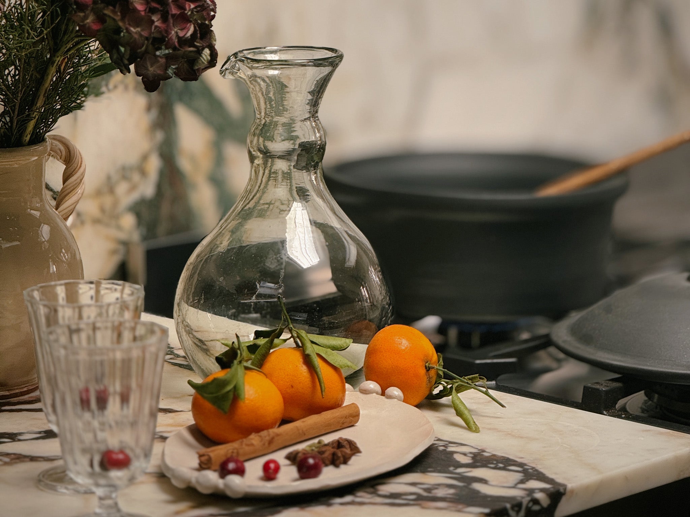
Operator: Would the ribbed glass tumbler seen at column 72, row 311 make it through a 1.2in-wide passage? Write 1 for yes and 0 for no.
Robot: 0
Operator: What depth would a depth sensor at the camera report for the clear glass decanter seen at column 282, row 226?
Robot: Looking through the camera, the clear glass decanter seen at column 282, row 226 is about 37.7in away.
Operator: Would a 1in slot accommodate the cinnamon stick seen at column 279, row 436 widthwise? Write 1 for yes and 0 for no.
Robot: 1
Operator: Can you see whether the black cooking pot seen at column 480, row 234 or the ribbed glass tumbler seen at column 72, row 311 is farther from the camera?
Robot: Ranking the black cooking pot seen at column 480, row 234 and the ribbed glass tumbler seen at column 72, row 311 by depth, the farther comes out as the black cooking pot.
